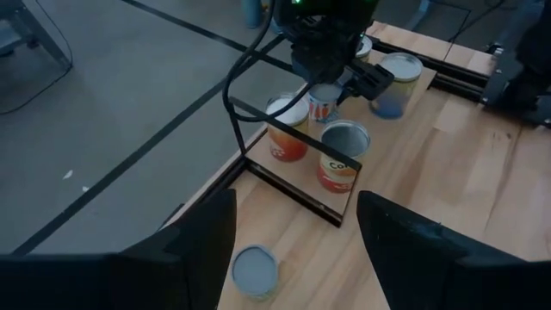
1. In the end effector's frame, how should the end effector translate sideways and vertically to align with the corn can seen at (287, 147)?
0.6 cm to the right, then 8.4 cm down.
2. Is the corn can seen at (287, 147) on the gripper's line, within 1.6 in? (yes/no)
No.
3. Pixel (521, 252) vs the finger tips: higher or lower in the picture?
Lower.
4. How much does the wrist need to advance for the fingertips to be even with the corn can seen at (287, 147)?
Approx. 33.6 cm.
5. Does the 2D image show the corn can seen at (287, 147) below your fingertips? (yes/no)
No.
